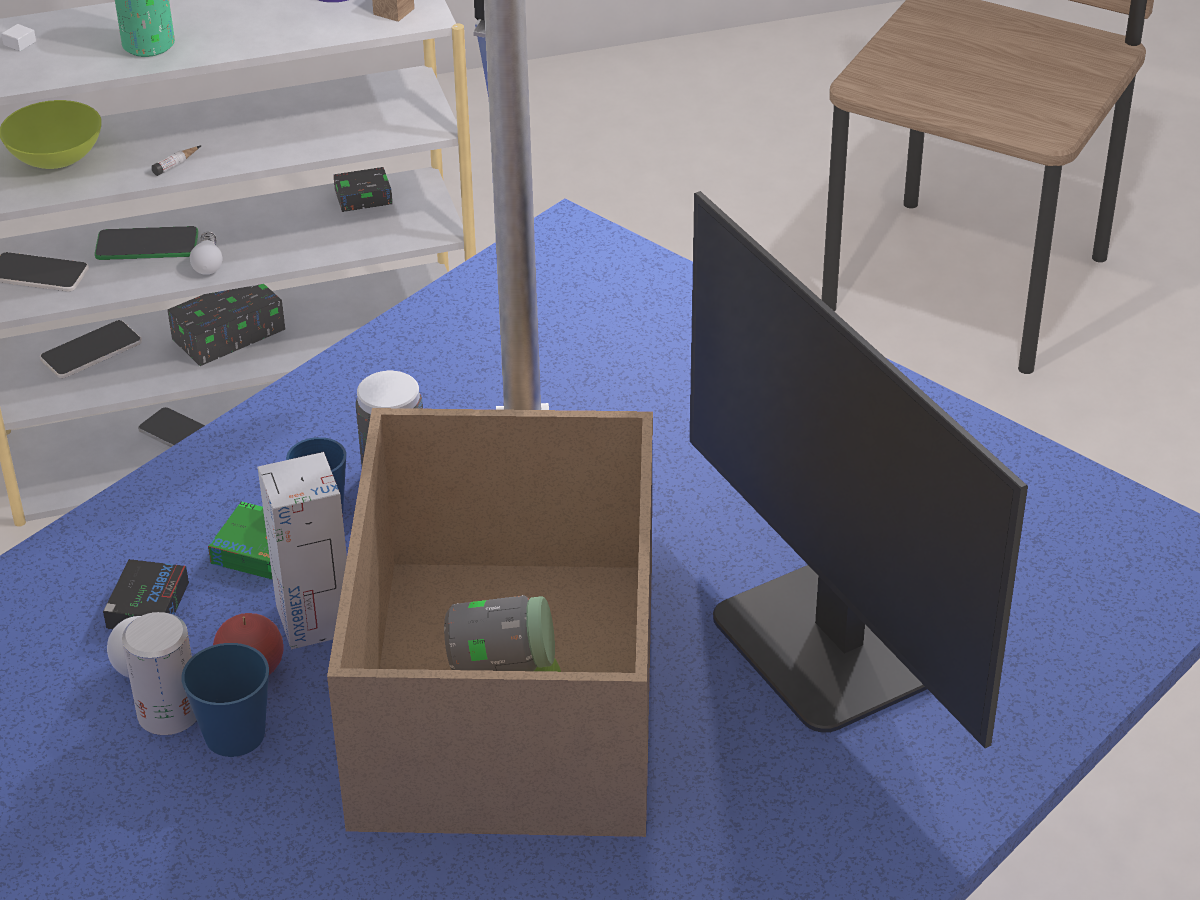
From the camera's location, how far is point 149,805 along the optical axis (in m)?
2.387

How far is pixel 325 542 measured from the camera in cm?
247.6

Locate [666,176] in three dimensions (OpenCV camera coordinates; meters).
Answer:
(0.130, -0.536, 4.627)

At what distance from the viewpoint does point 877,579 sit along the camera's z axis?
7.821ft

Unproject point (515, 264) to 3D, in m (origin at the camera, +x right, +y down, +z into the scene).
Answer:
(-0.089, -0.195, 2.478)

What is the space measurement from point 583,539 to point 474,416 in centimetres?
20.8

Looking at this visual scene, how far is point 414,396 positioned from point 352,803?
53.4 centimetres

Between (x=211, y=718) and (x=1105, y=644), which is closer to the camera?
(x=211, y=718)

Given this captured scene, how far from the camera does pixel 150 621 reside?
241.6 cm

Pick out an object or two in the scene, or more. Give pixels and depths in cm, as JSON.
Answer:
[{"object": "box", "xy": [304, 545], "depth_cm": 246.9}, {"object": "can", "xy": [159, 672], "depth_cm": 239.6}]

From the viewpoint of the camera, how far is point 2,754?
2442 mm

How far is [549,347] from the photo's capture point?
9.714ft

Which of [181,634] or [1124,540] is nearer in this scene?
[181,634]

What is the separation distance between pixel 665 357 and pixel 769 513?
0.446 m

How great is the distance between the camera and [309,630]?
2546 millimetres

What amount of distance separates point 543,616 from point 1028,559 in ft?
1.992

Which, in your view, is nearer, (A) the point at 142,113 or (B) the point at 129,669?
(B) the point at 129,669

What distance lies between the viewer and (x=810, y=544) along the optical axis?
2.489 metres
